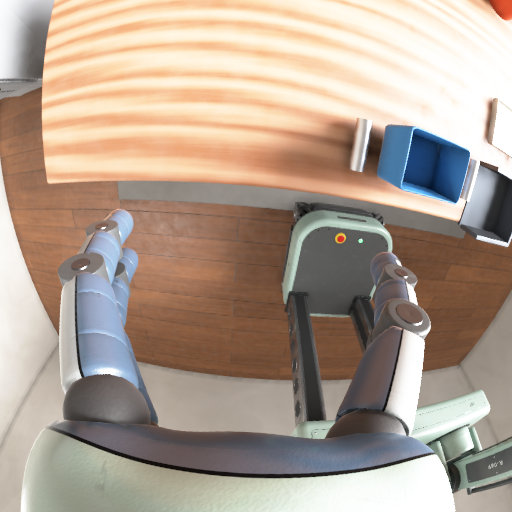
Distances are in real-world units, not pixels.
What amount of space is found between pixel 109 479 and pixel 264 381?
2265 mm

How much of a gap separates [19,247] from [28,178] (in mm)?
689

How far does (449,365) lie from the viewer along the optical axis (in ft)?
6.74

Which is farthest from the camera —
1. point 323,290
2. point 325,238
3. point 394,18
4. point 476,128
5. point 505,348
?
point 505,348

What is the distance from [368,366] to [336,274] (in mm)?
1117

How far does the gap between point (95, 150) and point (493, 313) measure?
3.15m

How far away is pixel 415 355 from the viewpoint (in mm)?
60

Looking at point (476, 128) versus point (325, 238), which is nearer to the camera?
point (476, 128)

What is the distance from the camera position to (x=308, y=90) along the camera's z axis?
32.1 centimetres

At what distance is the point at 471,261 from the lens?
1.37 m

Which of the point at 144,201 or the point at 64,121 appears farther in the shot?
the point at 144,201

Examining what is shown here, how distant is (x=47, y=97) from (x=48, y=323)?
2.45 metres

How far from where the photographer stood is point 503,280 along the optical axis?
1453 millimetres

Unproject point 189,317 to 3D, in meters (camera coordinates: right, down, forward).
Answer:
(-0.467, 0.432, 1.656)

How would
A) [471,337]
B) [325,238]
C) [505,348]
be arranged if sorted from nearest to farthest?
[325,238], [505,348], [471,337]

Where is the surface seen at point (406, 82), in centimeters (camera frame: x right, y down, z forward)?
(25.8, -29.8, 29.4)

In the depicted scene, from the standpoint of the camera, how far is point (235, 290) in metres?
1.52

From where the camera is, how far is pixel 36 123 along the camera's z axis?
0.96 metres

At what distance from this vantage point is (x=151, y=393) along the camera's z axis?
5.712 ft

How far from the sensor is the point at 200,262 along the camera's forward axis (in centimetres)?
142.6

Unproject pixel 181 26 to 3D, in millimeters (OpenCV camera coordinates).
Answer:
(-121, -372, 264)

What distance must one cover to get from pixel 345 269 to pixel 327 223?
0.26m

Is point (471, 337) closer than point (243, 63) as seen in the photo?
No
